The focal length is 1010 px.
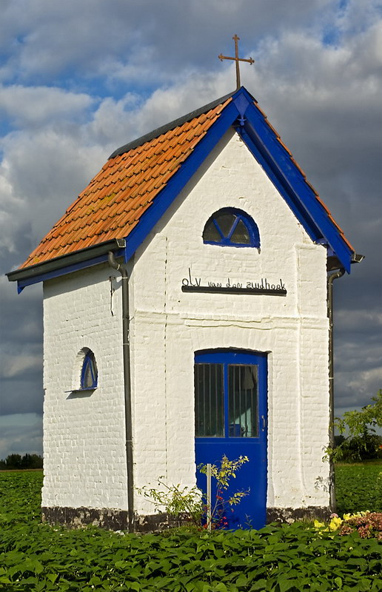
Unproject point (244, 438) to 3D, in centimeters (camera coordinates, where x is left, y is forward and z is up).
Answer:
(-90, 1688, -239)

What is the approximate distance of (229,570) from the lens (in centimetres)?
1229

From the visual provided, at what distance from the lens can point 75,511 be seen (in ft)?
57.2

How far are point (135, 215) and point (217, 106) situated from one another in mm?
2681

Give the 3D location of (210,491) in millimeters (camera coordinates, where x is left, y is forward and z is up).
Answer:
(-314, 16109, -3130)

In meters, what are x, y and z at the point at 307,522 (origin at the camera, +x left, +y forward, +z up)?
(-1.91, 16.50, -3.72)

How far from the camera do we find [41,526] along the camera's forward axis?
1747 centimetres

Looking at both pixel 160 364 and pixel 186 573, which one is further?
pixel 160 364

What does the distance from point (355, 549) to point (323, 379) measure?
5.25 m

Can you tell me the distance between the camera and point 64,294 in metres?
18.4

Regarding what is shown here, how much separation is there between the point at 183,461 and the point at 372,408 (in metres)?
3.33

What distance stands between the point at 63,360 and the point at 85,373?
693 mm

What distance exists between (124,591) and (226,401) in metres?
5.56

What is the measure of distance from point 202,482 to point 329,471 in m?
2.48

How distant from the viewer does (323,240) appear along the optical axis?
17.9 m

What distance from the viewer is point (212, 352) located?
16.7 metres

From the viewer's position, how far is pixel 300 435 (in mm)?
17156

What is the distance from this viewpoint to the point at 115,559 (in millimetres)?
12688

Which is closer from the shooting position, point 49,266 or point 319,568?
point 319,568

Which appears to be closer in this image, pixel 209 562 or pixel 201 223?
pixel 209 562

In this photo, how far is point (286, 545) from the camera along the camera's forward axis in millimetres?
12688
